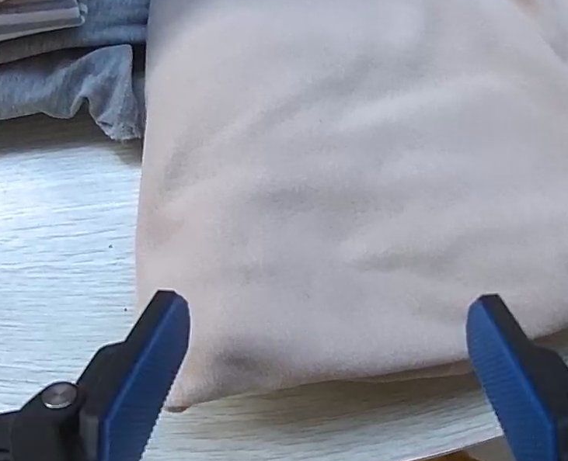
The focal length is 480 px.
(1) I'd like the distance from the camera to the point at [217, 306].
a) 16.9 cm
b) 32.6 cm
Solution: a) 16.9 cm
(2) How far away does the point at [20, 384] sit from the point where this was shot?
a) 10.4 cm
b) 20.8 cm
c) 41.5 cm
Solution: b) 20.8 cm
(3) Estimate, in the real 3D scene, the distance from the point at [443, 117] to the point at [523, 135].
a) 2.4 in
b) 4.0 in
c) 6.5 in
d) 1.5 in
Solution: d) 1.5 in
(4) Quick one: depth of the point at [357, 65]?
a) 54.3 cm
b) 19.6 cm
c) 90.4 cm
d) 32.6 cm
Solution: b) 19.6 cm
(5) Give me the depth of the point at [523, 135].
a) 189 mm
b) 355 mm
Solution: a) 189 mm
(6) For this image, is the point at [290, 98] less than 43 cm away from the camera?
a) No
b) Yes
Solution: b) Yes
